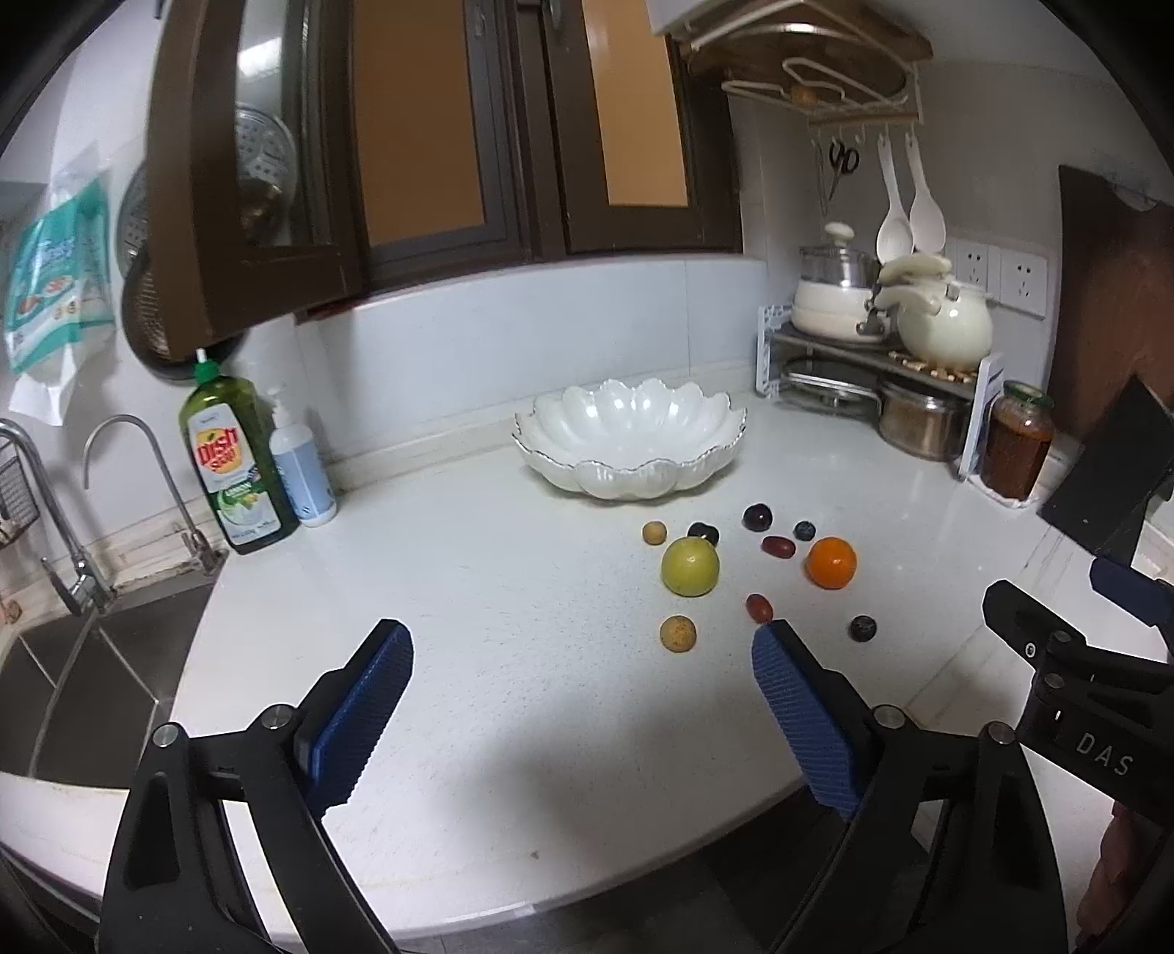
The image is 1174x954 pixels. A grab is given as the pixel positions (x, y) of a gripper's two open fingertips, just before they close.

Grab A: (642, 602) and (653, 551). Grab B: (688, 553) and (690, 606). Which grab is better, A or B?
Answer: B

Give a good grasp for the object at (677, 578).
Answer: [[651, 577], [729, 578]]

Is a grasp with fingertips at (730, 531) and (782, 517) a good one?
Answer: Yes

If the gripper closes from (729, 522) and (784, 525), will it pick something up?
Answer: Yes

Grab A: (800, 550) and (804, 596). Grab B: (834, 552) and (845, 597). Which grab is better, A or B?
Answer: B

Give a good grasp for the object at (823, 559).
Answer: [[797, 556], [862, 590]]

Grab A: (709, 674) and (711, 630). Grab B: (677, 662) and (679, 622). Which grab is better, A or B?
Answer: B

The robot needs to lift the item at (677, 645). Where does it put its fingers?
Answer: [[660, 616], [689, 669]]

